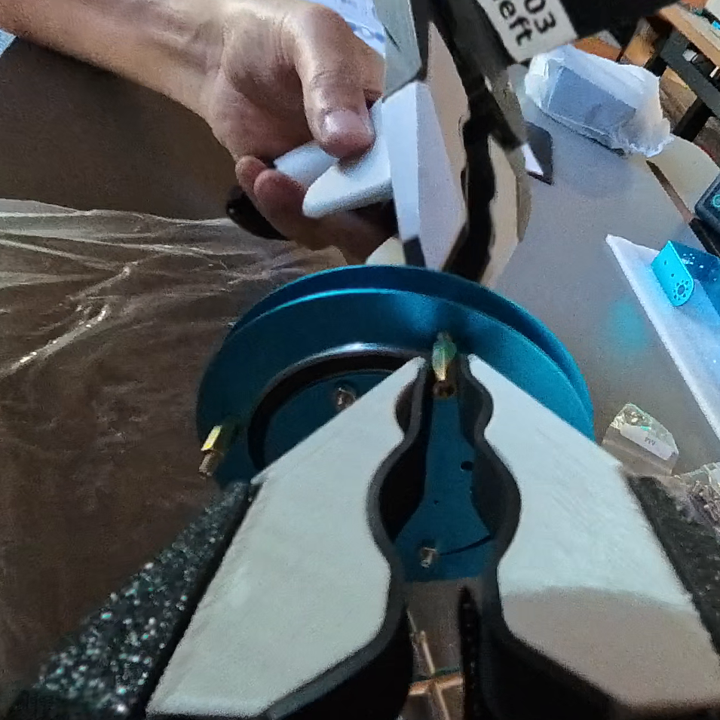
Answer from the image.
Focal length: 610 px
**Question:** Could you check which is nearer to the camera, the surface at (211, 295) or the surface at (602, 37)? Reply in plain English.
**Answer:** Weighing the surface at (211, 295) against the surface at (602, 37) for camera distance, the nearer is the surface at (211, 295).

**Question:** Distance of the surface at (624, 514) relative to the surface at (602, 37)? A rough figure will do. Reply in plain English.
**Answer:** The vector from the surface at (602, 37) to the surface at (624, 514) has a length of 132cm.

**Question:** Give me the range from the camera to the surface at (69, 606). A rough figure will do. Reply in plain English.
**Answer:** The surface at (69, 606) appears at a camera distance of 19cm.

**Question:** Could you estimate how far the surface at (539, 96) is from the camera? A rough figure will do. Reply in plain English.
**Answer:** In this image, the depth of the surface at (539, 96) is roughly 69cm.

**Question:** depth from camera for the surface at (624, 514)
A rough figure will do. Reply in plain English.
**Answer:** The surface at (624, 514) sits 8cm from the camera.

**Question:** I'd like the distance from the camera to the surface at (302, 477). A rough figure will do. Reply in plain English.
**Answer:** The camera's distance to the surface at (302, 477) comes out to 10cm.

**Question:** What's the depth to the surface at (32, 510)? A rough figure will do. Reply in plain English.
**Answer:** The camera sees the surface at (32, 510) at a depth of 21cm.

